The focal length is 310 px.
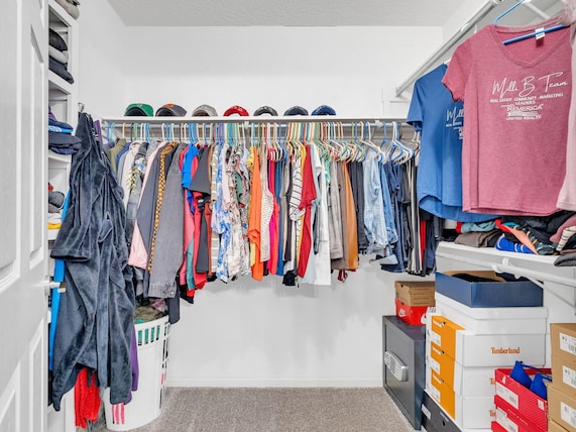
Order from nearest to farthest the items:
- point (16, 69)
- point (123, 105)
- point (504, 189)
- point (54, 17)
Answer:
1. point (16, 69)
2. point (504, 189)
3. point (54, 17)
4. point (123, 105)

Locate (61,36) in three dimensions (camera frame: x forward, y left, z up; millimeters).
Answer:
(1285, 957, 754)

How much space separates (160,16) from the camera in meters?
2.02

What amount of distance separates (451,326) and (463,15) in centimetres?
186

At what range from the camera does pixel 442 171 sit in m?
1.31

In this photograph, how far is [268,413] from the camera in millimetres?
1834

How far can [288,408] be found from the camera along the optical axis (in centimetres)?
189

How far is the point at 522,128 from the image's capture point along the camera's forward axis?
1027 millimetres

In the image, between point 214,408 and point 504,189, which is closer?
point 504,189

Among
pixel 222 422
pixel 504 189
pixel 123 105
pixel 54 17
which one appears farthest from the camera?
pixel 123 105

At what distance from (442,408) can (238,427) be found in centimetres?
105

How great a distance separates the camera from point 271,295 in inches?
85.1

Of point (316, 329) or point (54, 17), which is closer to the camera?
point (54, 17)

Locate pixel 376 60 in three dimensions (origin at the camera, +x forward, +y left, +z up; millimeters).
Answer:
(2176, -614, 1083)

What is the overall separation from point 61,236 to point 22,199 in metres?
0.71

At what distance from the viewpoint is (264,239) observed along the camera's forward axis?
1576 mm

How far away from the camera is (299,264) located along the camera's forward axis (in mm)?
1576

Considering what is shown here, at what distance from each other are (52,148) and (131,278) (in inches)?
25.8

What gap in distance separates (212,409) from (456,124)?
200 centimetres

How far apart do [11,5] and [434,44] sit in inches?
94.5

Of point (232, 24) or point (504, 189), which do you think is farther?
point (232, 24)

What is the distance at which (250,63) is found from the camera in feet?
7.04

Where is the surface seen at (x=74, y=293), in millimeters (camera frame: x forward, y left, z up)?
(1255, 880, -317)
